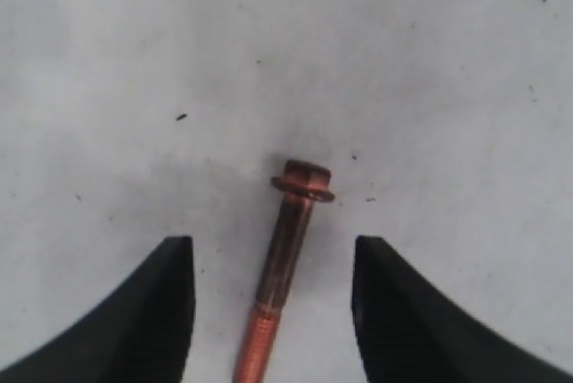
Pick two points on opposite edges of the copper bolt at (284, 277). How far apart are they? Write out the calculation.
True size ≈ 6.3 cm
Opposite edges: (267, 366), (307, 162)
Size in the image = sqrt((307 - 267)^2 + (366 - 162)^2) = 208 px
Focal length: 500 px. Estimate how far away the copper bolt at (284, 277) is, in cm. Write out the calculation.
Depth = focal length * true size / size in the image = 500 * 6.3 / 208 = 15.1 cm
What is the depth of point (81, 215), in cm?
15.1
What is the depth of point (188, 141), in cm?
15.4
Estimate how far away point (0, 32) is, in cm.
15.0
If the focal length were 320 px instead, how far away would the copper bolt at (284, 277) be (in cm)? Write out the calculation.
Depth = focal length * true size / size in the image = 320 * 6.3 / 208 = 9.7 cm
